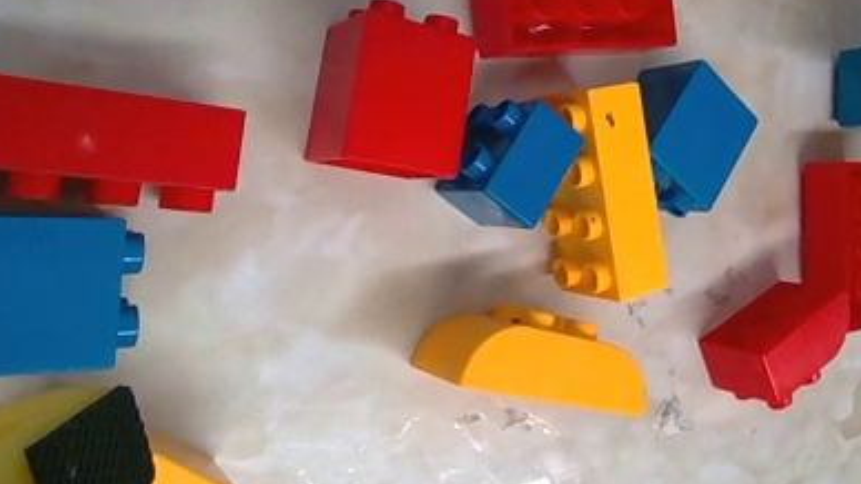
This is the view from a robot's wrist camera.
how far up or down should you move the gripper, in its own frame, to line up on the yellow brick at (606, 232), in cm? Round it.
Move 7cm down.
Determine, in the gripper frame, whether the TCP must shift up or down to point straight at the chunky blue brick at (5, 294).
Move down.
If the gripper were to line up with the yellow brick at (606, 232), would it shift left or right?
I'd say right.
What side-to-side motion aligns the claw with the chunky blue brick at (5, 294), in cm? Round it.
Looks like 11cm to the left.
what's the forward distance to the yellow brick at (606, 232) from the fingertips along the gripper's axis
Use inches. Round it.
Something like 6in.
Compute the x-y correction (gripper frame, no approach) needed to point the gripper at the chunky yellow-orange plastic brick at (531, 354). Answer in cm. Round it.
It's 1cm to the left and 9cm down.
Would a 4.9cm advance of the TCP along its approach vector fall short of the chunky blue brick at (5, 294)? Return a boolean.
true
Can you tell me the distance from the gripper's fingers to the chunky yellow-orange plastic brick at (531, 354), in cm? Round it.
Approximately 15cm.
